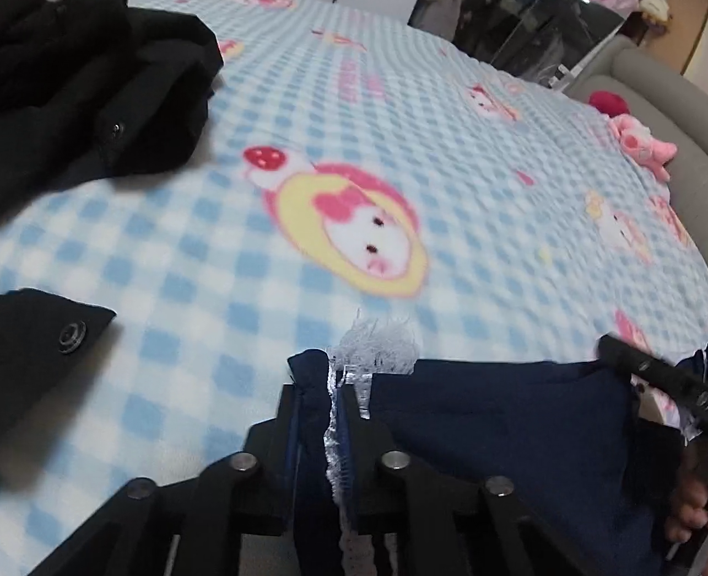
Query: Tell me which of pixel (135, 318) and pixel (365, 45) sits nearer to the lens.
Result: Pixel (135, 318) is in front.
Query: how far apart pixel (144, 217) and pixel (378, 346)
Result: 0.13 m or so.
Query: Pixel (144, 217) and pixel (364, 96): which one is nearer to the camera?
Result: Pixel (144, 217) is closest.
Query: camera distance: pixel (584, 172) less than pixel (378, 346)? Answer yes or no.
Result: No
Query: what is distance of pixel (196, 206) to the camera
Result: Roughly 0.16 m from the viewpoint.
